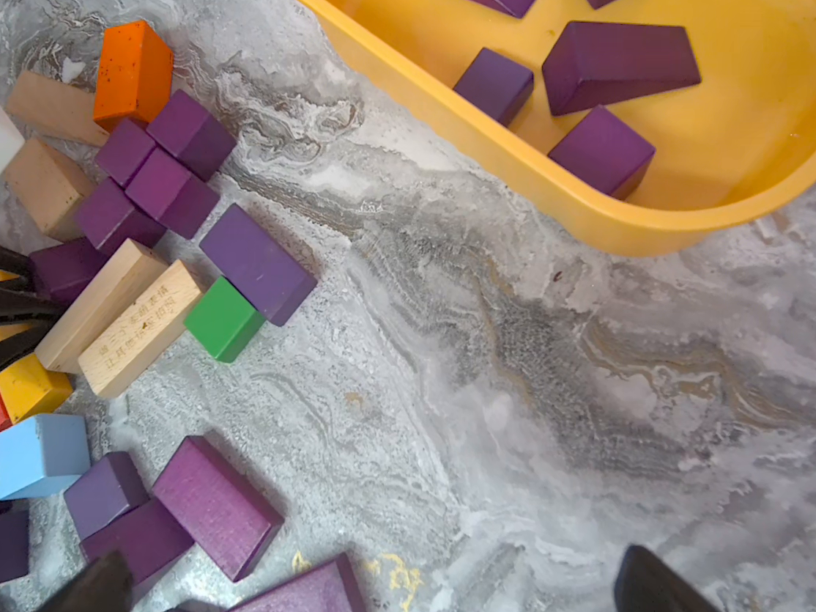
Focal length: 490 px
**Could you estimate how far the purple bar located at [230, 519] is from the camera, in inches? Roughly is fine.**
9 in

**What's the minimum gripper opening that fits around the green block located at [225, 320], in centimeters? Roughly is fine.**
3 cm

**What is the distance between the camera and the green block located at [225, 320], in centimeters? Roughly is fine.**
25 cm

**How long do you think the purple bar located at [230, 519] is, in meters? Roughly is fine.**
0.06 m

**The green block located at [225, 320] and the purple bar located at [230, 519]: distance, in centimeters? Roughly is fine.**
9 cm

